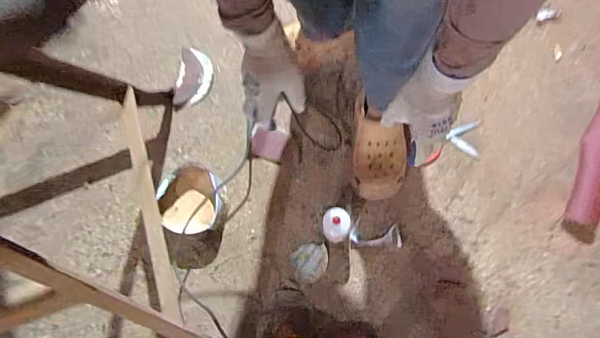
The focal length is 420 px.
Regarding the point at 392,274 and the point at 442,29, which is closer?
the point at 442,29

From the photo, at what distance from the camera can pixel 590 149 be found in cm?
90.4

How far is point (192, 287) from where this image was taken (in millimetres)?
868

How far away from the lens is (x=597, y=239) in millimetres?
846

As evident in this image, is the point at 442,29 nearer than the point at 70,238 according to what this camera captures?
Yes

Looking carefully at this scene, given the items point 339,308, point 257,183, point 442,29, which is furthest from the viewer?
point 257,183

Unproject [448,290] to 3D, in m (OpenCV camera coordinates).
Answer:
(0.295, 0.243, 0.839)

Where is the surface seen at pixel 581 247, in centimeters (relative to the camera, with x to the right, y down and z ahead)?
(56.4, 15.7, 84.4)

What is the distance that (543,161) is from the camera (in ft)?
2.979

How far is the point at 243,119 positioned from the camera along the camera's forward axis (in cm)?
100.8

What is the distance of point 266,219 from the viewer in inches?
35.85

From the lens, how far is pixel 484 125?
943 mm

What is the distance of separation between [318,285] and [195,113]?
48.9cm

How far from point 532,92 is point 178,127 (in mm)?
819

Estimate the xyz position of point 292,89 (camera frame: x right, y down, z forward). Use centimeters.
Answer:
(-1.0, -10.7, 56.4)

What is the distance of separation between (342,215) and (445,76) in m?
0.406

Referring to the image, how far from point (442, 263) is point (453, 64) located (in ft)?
1.788

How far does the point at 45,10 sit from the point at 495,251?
33.56 inches

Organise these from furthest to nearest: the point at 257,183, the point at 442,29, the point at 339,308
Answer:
the point at 257,183, the point at 339,308, the point at 442,29

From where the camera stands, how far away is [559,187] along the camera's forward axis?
2.904ft

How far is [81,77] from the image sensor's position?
2.192ft

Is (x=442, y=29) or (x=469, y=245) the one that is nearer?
(x=442, y=29)

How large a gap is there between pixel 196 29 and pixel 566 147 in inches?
35.48
